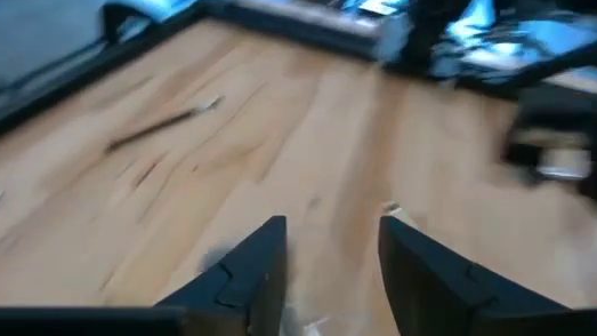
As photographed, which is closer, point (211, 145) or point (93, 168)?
point (93, 168)

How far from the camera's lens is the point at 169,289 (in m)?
0.265

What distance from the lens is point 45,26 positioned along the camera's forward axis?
234.4 centimetres

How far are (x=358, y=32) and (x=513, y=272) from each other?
0.461 meters

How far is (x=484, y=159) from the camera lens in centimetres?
43.5

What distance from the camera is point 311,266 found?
0.970 feet

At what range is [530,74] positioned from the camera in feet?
1.741

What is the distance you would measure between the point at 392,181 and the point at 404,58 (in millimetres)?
262

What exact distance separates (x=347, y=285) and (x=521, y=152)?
0.154 meters

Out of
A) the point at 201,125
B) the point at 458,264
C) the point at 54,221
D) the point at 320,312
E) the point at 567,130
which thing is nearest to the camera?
the point at 458,264

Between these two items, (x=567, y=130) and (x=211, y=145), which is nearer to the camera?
(x=567, y=130)

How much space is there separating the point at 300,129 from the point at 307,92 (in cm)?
8.7

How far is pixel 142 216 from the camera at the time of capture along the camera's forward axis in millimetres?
311

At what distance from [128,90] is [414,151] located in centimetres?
34.9

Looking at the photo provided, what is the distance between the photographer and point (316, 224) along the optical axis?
0.329m

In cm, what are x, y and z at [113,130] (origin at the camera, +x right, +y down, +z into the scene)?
(-19.3, -3.9, 38.7)

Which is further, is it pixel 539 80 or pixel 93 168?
pixel 539 80

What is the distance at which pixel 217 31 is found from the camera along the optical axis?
23.78 inches

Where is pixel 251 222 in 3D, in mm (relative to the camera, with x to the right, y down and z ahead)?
(-41, 47, 322)

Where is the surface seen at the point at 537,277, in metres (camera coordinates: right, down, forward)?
(0.206, 0.094, 0.314)

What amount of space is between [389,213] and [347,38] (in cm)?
36.8

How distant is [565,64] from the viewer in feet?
1.649

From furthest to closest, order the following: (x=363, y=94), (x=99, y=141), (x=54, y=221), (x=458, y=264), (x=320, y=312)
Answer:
(x=363, y=94)
(x=99, y=141)
(x=54, y=221)
(x=320, y=312)
(x=458, y=264)
